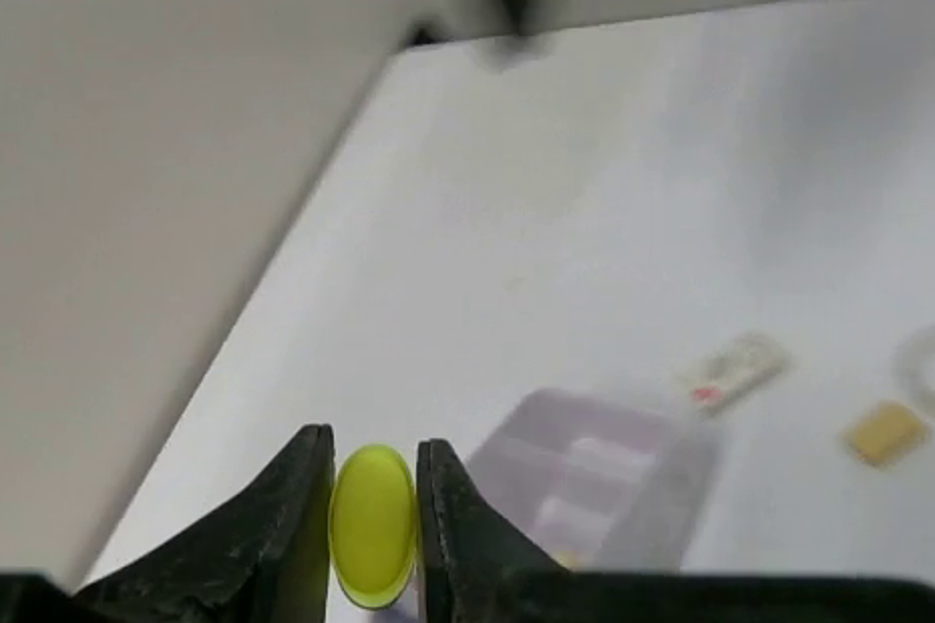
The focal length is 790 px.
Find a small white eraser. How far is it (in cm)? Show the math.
Location: (753, 358)
Opposite edges: (691, 398), (778, 343)
Size in the image = √((778 - 691)² + (398 - 343)²) = 103 px
Real size ≈ 6.3 cm
Distance from the camera = focal length × real size / size in the image = 790 × 6.3 / 103 = 48.3 cm
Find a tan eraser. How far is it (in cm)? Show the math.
Location: (891, 429)
Opposite edges: (863, 458), (911, 409)
Size in the image = √((911 - 863)² + (458 - 409)²) = 69 px
Real size ≈ 3.8 cm
Distance from the camera = focal length × real size / size in the image = 790 × 3.8 / 69 = 43.5 cm
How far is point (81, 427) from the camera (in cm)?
69.1
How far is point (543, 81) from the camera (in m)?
0.75
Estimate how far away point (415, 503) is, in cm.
10.6
